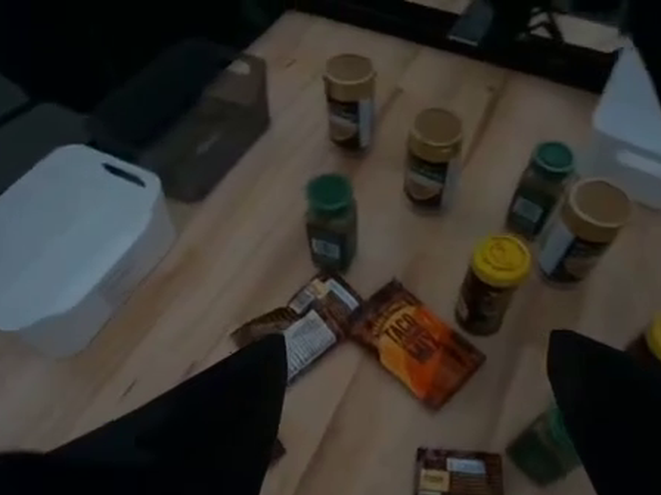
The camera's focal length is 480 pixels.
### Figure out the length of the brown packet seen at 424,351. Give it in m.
0.124 metres

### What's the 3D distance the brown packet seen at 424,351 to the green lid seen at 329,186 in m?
0.178 metres

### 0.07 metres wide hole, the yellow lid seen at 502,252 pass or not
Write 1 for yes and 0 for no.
1

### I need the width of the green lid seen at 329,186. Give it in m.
0.041 metres

